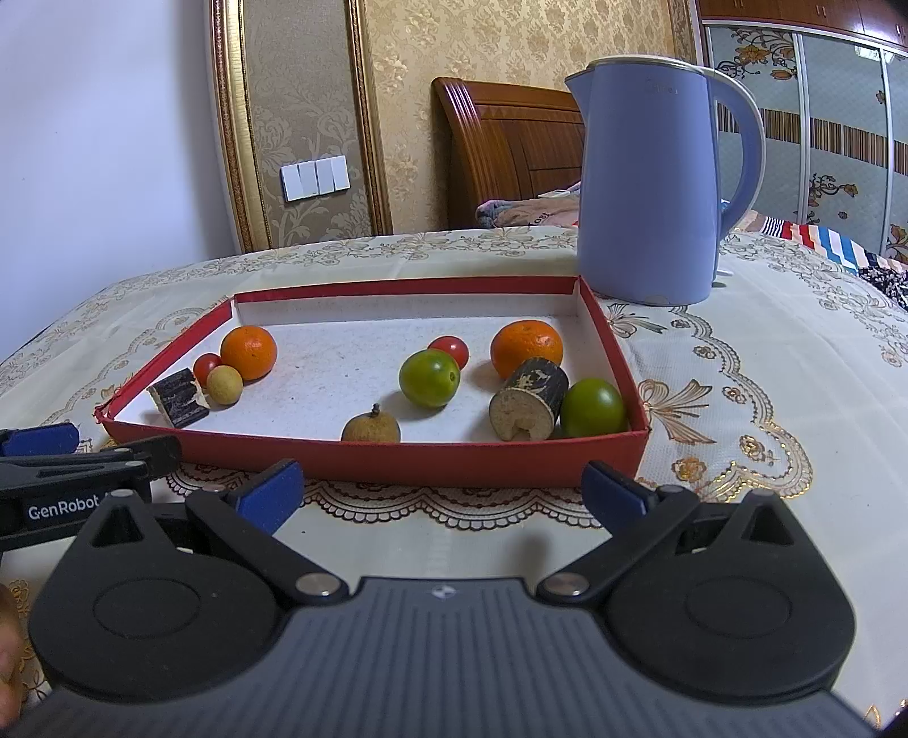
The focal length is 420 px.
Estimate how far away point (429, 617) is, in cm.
5.0
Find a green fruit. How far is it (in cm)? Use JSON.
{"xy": [430, 375], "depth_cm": 23.4}
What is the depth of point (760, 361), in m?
0.253
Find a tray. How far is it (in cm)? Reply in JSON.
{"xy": [345, 339], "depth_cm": 33.7}
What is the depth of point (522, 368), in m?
0.219
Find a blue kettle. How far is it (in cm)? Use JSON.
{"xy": [654, 221], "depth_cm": 32.9}
